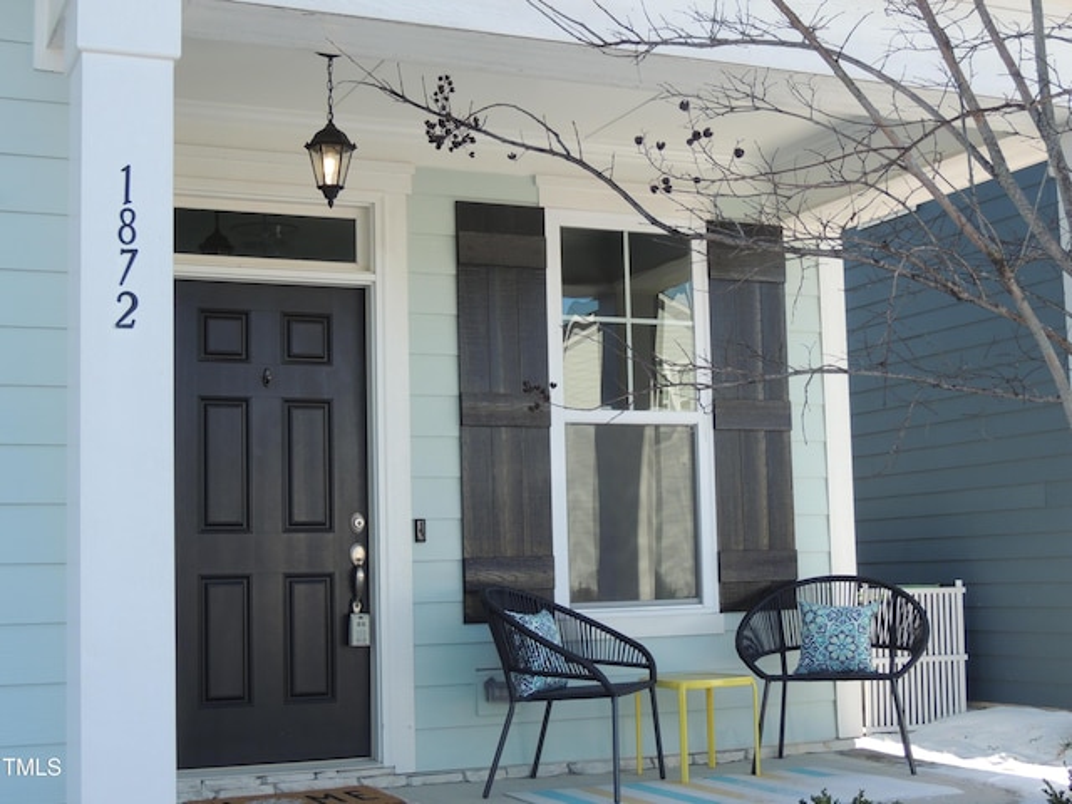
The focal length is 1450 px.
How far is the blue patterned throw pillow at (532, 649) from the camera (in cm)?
534.4
